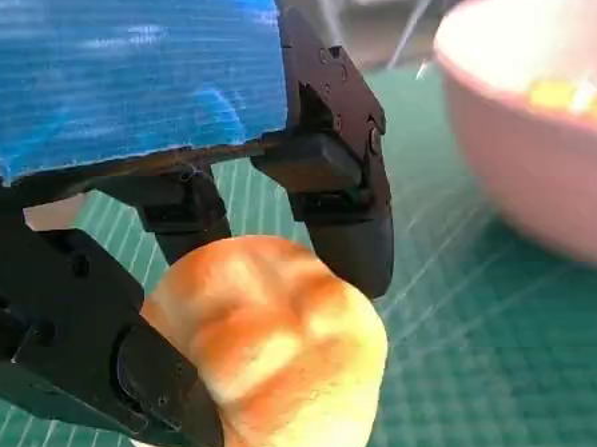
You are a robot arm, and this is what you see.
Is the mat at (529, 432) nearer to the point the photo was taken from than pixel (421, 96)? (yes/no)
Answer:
Yes
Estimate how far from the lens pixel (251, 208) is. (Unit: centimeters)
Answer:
Pixel (251, 208) sits about 30.9cm away.
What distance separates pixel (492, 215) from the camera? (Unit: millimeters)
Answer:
Maybe 288mm.
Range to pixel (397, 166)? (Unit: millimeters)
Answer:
About 337mm.
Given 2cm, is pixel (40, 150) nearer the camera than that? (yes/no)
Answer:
No
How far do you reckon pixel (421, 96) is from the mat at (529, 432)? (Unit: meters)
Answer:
Straight line: 0.295m.
